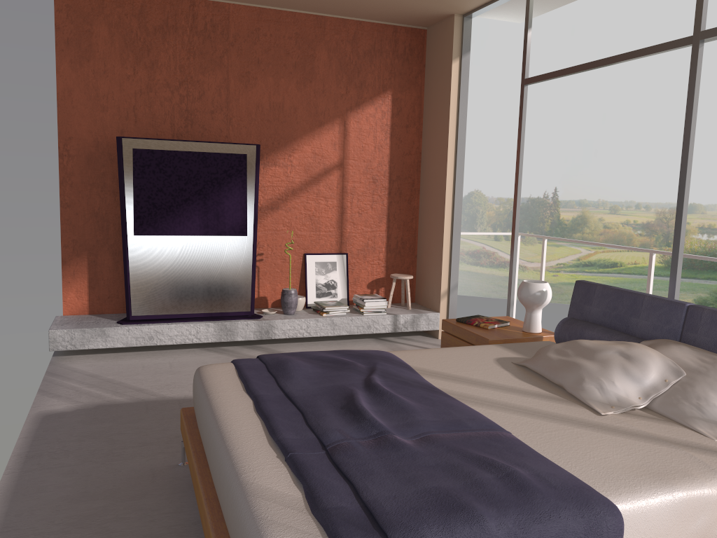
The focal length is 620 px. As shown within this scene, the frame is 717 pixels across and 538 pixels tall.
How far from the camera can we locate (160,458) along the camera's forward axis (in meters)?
3.36

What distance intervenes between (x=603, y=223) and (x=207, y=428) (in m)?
21.1

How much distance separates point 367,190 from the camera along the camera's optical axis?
21.1 ft

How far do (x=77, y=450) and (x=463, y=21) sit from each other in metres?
4.89

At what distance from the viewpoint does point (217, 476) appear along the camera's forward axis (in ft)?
7.23

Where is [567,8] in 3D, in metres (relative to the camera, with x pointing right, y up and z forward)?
(7.08, 8.84, 21.04)

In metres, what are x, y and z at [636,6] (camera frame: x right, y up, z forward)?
(9.10, 8.60, 20.36)

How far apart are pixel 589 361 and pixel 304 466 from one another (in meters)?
1.58

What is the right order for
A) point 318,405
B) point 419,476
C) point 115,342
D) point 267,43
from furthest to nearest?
point 267,43
point 115,342
point 318,405
point 419,476

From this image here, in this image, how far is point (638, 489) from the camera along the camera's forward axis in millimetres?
1964

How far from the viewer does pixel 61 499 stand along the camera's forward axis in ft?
9.51

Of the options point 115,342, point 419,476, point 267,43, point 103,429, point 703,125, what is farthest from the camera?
point 703,125

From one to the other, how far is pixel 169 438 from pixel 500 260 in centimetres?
2012

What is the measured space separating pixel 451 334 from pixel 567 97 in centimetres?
1923

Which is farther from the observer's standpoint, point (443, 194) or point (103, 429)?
point (443, 194)

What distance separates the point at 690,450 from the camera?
2.27m

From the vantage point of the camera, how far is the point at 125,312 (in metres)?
5.76

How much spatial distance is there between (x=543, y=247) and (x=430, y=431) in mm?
4164

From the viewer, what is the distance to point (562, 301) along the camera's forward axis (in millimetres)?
22134

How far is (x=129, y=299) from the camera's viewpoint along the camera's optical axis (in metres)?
5.31

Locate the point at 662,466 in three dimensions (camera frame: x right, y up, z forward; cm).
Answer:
(104, -68, 213)

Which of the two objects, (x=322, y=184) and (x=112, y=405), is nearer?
(x=112, y=405)

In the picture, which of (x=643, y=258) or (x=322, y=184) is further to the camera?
(x=643, y=258)
